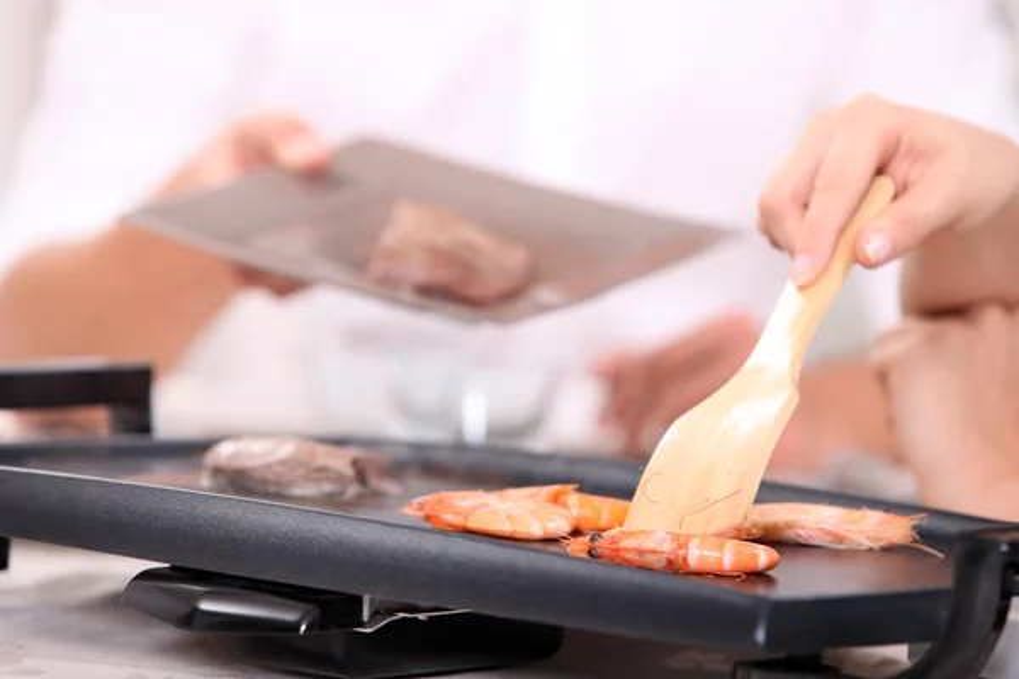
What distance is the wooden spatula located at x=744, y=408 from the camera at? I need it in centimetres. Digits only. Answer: 92.9
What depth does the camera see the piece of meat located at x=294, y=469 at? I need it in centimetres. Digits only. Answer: 104.3
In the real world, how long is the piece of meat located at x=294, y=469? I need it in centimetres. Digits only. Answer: 8.8
